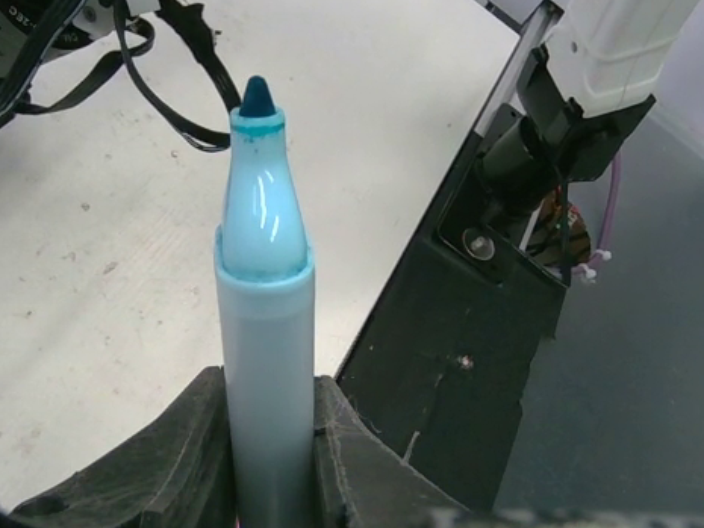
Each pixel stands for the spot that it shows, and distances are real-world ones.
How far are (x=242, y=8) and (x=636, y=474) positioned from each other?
0.49m

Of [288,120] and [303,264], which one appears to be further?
[288,120]

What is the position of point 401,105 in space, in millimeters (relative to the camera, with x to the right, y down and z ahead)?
(42, -138, 591)

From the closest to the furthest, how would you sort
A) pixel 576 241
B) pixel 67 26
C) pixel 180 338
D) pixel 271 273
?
pixel 271 273 < pixel 67 26 < pixel 180 338 < pixel 576 241

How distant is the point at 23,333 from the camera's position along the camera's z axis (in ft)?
1.15

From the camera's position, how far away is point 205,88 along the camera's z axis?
0.50 meters

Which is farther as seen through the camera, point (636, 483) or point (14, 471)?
point (636, 483)

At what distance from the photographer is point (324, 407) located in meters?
0.11

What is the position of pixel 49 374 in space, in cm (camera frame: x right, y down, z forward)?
(-16.7, 6.1, 34.5)

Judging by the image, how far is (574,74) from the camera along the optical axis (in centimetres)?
44.2

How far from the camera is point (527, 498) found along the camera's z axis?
45.2 cm

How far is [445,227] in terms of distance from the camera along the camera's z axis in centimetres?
53.2

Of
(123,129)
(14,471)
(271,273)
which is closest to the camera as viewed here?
(271,273)

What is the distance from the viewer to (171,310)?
39.7 cm

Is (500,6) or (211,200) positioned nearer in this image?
(211,200)

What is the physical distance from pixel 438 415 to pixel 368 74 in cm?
30.7

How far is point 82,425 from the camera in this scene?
1.118ft

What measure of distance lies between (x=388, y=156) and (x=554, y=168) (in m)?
0.13

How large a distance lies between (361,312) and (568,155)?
18.8 cm

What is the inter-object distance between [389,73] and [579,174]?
198 millimetres

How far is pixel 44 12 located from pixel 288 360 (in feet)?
0.65

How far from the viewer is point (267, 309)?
0.09m

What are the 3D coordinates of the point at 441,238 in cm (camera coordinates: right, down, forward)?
(6.9, -1.9, 52.5)
